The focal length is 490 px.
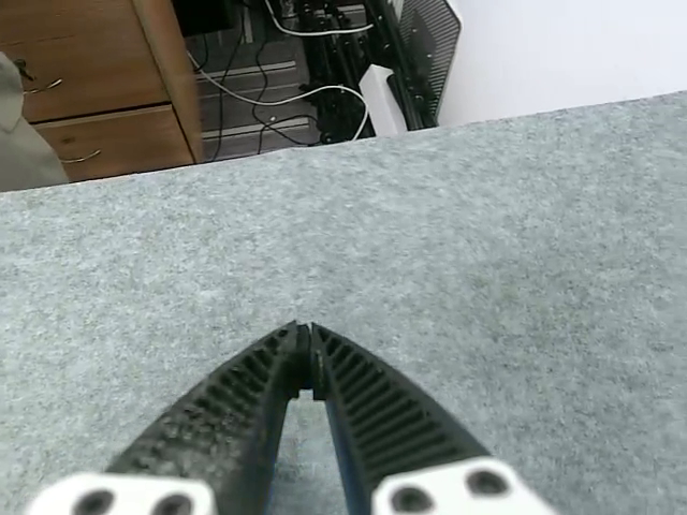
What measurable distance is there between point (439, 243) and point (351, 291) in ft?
0.21

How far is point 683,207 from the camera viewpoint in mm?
301

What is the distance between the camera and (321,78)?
0.92 metres

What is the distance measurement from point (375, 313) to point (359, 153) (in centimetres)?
11.3

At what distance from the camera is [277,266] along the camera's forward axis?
304 mm

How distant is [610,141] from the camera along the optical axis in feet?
1.06

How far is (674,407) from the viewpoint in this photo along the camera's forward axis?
0.26 m

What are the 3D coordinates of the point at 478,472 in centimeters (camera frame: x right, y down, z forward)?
(2.3, 3.6, 7.9)

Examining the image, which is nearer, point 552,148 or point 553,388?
point 553,388

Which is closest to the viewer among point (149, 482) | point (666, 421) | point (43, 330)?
point (149, 482)

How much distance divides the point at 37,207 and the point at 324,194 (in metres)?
0.20

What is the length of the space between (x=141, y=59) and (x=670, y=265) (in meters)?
0.69

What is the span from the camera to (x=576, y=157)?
322mm

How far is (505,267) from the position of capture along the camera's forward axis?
11.78 inches

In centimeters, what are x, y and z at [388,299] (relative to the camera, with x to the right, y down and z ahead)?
(3.0, 2.9, 29.2)

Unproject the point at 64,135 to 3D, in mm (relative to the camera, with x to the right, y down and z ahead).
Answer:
(-435, -185, 782)

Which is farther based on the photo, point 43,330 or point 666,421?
point 43,330

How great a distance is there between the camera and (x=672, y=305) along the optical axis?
0.28 meters

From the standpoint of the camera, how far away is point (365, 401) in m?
0.10

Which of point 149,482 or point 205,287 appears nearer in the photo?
point 149,482

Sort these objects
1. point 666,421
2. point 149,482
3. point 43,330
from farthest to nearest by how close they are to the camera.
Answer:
point 43,330
point 666,421
point 149,482

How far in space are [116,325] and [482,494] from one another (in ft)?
0.89

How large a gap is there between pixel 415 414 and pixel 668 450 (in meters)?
0.23
